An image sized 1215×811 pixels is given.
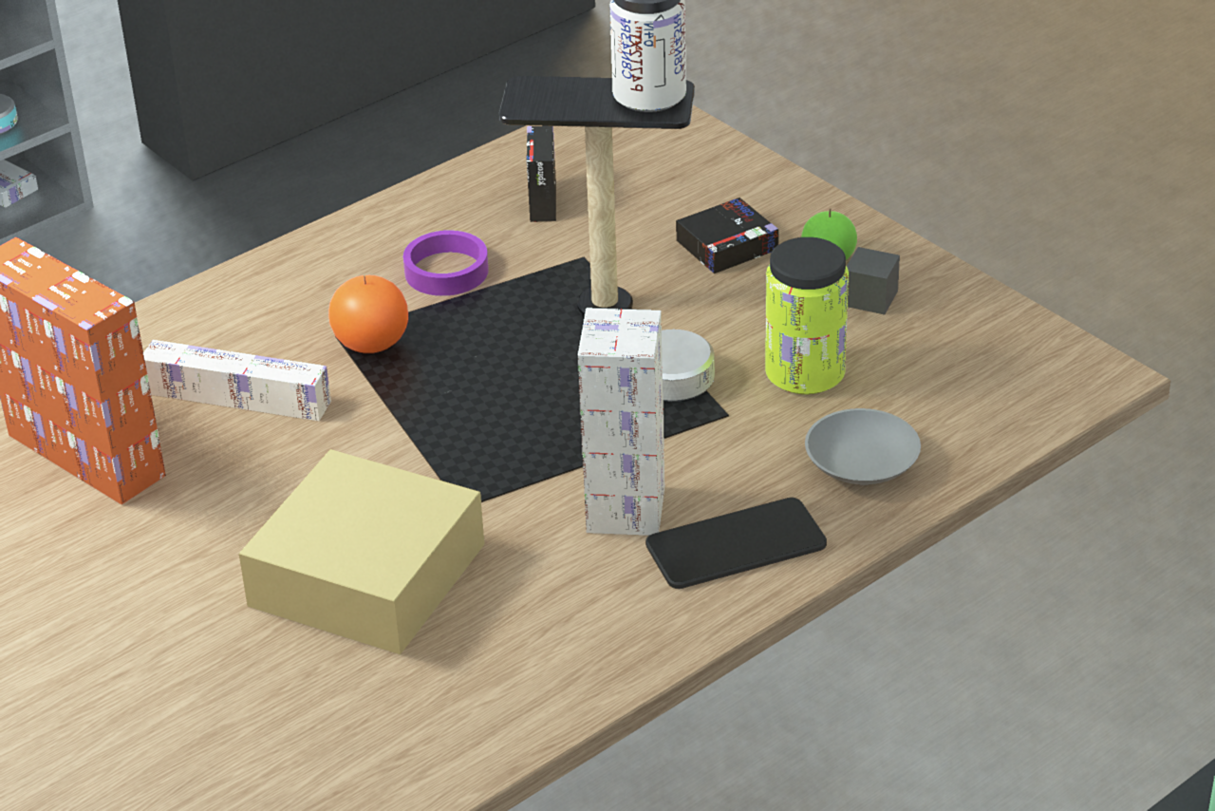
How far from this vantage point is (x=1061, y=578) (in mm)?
3262

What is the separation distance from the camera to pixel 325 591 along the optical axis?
2213 millimetres

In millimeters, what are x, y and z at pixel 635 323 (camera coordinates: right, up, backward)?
(26, 75, -2250)

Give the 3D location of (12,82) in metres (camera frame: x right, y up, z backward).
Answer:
(-0.980, 0.533, -4.050)

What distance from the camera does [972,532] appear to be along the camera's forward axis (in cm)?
334.1

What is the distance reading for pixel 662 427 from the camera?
233.2cm

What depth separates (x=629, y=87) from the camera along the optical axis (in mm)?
2437

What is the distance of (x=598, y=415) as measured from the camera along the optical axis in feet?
7.398

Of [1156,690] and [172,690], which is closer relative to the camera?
[172,690]

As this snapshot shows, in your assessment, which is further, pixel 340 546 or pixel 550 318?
pixel 550 318

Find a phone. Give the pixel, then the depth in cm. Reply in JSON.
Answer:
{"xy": [735, 542], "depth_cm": 231.5}

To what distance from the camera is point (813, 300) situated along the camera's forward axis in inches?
95.51

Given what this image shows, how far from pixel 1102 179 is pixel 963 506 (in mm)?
1789

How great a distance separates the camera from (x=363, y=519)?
2.268 meters

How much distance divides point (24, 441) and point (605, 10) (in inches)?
89.12

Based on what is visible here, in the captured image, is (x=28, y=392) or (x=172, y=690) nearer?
(x=172, y=690)

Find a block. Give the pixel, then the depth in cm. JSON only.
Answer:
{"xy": [872, 280], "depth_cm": 259.0}

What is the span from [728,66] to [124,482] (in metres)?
2.185

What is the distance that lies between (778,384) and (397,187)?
1.906 feet
